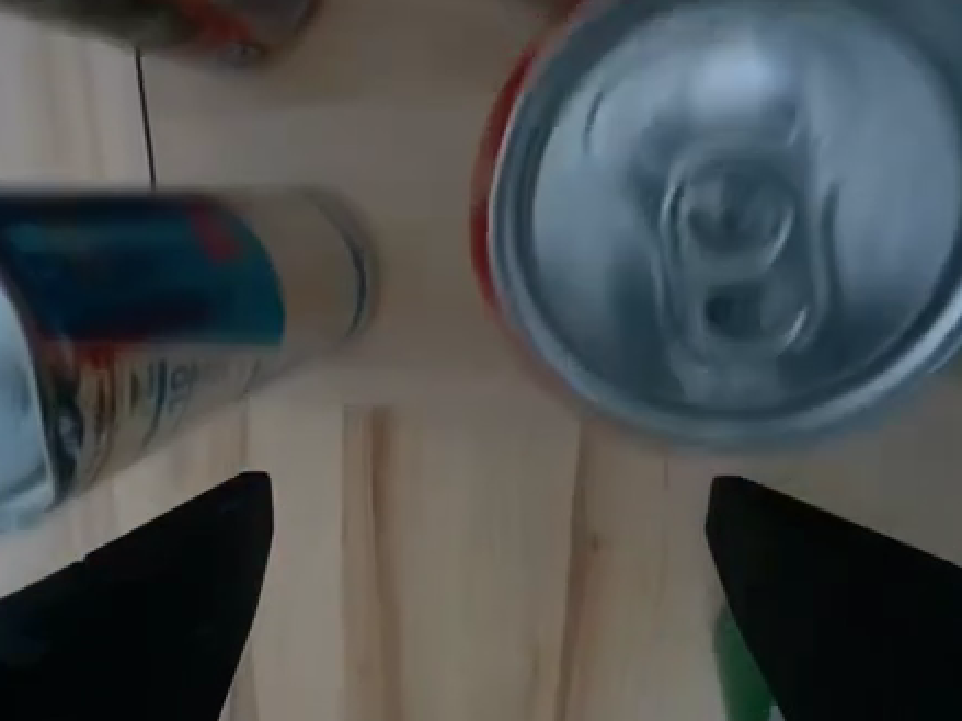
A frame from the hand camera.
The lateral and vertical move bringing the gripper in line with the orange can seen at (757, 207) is 26 millimetres to the right and 47 millimetres up.
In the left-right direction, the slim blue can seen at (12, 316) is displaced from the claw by 67 millimetres to the left.
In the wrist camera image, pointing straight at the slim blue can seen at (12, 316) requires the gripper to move up.
